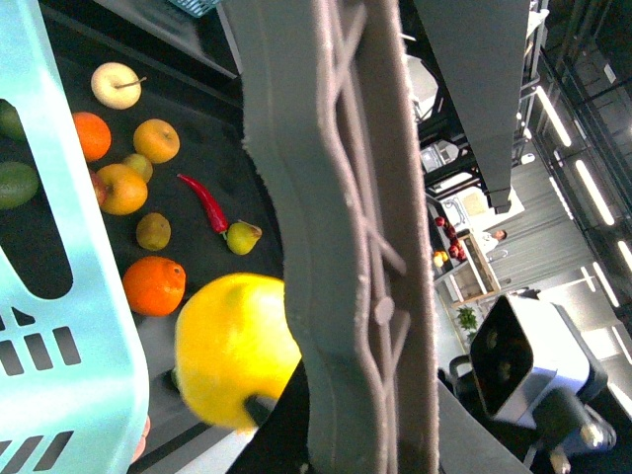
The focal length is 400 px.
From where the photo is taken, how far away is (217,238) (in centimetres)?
84.5

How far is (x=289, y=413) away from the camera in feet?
0.219

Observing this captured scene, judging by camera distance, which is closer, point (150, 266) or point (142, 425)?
point (142, 425)

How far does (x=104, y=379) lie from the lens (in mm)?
216

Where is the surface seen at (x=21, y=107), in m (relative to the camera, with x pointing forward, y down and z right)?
(0.190, -0.065, -0.144)

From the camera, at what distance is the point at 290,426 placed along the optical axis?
0.211 ft

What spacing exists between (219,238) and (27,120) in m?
0.665

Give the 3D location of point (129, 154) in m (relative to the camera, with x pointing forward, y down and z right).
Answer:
(0.718, -0.159, -0.340)

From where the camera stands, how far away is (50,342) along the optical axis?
0.714 feet

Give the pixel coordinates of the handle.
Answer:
(337, 248)

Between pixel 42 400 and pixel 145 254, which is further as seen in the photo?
pixel 145 254

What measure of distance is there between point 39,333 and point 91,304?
0.038m

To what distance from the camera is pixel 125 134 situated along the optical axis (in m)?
0.725

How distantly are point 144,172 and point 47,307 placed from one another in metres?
0.506

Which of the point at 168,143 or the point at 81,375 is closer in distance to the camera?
the point at 81,375

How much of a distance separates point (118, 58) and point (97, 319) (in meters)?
0.668

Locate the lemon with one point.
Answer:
(232,360)

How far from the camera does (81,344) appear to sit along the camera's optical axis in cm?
21.5

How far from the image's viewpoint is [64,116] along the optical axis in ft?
0.625
